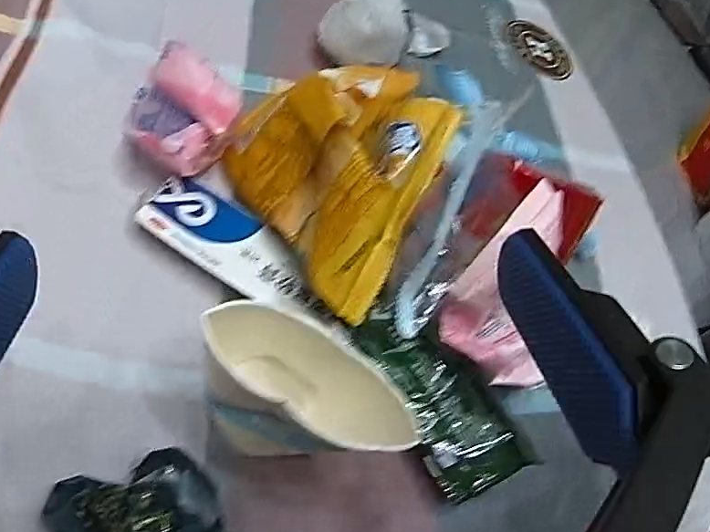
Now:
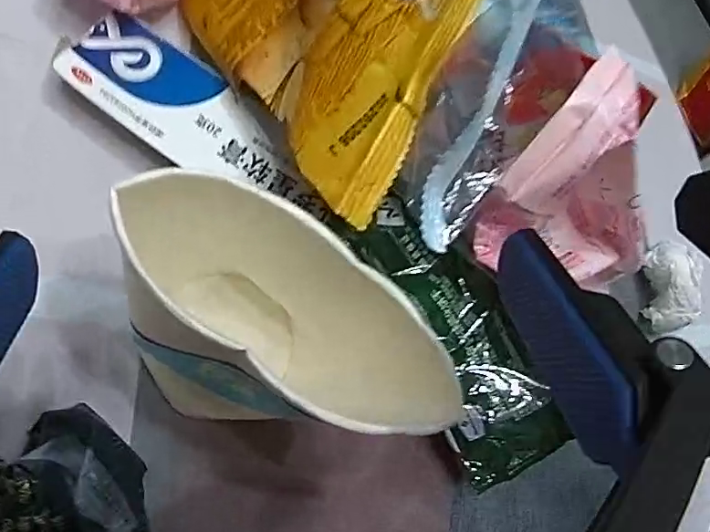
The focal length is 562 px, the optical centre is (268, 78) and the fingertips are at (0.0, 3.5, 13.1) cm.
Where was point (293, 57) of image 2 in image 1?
[308, 211]
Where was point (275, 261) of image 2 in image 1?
[298, 349]
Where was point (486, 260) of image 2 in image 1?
[449, 340]
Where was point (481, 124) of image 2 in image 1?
[436, 251]
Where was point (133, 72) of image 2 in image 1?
[194, 219]
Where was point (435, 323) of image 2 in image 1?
[414, 386]
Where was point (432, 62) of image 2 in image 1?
[403, 212]
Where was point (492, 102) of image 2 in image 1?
[443, 236]
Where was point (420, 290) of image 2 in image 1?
[402, 363]
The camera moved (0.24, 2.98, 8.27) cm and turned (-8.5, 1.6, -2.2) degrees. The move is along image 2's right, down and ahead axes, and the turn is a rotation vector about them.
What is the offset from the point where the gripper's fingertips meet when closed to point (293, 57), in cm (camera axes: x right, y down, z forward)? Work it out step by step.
Same point in image 1: (308, 211)
Lens distortion: small
Without the rotation = (308, 211) rotated by (8.5, -1.6, 2.2) degrees = (288, 126)
Parallax in y = 126 - 57 = 69 px
Pixels from centre = 126 - 78 = 48 px
Depth = (focal length * move down - pixels from centre * move ahead) / parallax = (562 * 2.98 - 48 * 8.27) / 69 = (1674.76 - 396.96) / 69 = 1277.8 / 69 = 18.5 cm
Right of the camera = (x - centre x) * depth / focal length = (293 - 268) * 18.5 / 562 = 0.8 cm
Down from the camera = (y - centre y) * depth / focal length = (57 - 78) * 18.5 / 562 = -0.7 cm
From the fingertips = (right, down, depth) - fingertips = (0.8, -0.7, 18.5) - (0.0, 3.5, 13.1) = (0.8, -4.2, 5.4) cm
Between the fingers? no
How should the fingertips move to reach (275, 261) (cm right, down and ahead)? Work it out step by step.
Same point in image 1: (298, 349)
Lens distortion: too large to triangulate
Depth by eye ≈ 11.8 cm
Right of the camera ≈ 0.2 cm
Down from the camera ≈ 4.0 cm
From the fingertips = (right, down, depth) - fingertips = (0.2, 4.0, 11.8) - (0.0, 3.5, 13.1) = (0.2, 0.5, -1.3) cm
Between the fingers? yes
